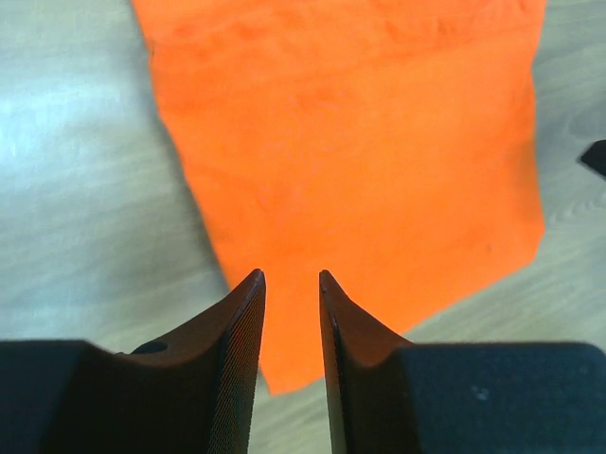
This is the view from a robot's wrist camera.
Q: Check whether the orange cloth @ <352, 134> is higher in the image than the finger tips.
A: yes
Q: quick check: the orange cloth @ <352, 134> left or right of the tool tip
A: right
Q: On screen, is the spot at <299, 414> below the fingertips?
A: yes
